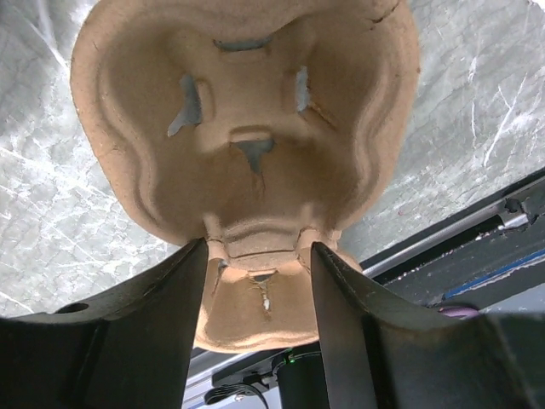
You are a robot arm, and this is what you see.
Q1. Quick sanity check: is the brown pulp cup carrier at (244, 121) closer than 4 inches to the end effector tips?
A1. Yes.

